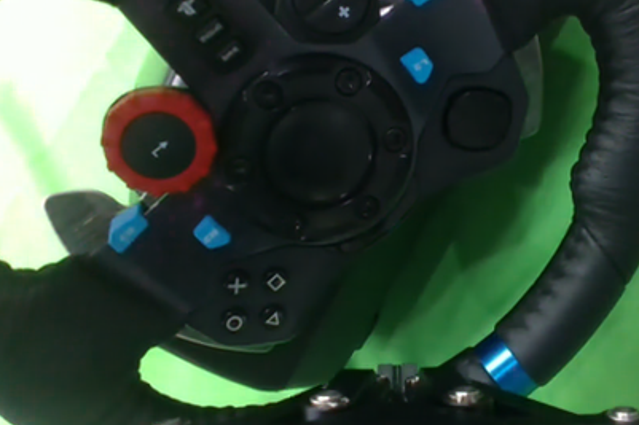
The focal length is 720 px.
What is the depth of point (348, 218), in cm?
26.7
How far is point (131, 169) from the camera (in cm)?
23.3
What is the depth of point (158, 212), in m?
0.248
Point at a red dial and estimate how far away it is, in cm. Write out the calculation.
Location: (158, 140)
Edge pixels: (159, 88), (159, 194)
Span in the image = 194 − 88 = 106 px
Real span ≈ 3.5 cm
Depth = focal length × real span / span in the image = 720 × 3.5 / 106 = 23.8 cm
